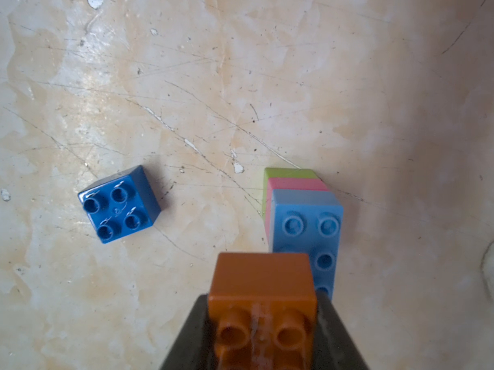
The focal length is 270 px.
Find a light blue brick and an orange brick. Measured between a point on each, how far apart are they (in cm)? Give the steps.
Light blue brick: pixel (306, 214), depth ~ 12.8 cm
Orange brick: pixel (263, 295), depth ~ 8.2 cm
Offset across the image ~ 2.6 cm
Depth offset = 12.8 - 8.2 = 4.6 cm
Straight-line distance = sqrt(offset across the image**2 + depth offset**2) = sqrt(2.6**2 + 4.6**2) = 5.3 cm
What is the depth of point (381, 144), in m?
0.184
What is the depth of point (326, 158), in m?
0.182
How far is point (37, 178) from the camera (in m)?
0.169
